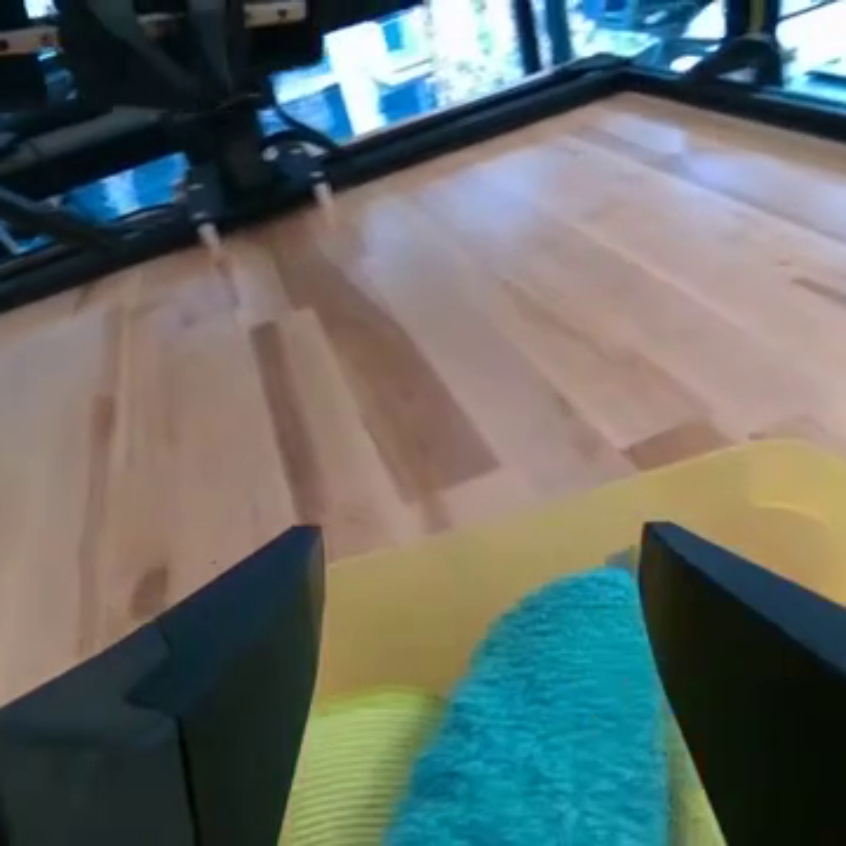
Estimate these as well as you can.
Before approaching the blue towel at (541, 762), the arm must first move 1.8 centimeters right and 6.9 centimeters down.
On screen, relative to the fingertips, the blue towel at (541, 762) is lower.
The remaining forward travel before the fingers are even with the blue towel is 3.2 centimeters.
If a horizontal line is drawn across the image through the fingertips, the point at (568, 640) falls below it.
